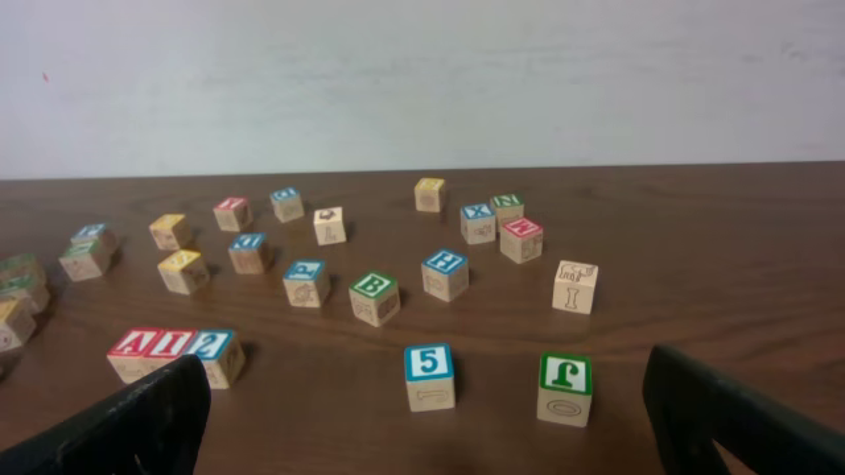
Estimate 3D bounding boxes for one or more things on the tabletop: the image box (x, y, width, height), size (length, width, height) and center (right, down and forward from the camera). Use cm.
- wooden alphabet block: [537, 352, 56, 76]; [3.0, 3.0, 3.1]; [8.8, 9.7, 26.9] cm
- wooden alphabet block: [404, 343, 52, 69]; [3.0, 3.0, 3.1]; [0.6, 9.5, 28.6] cm

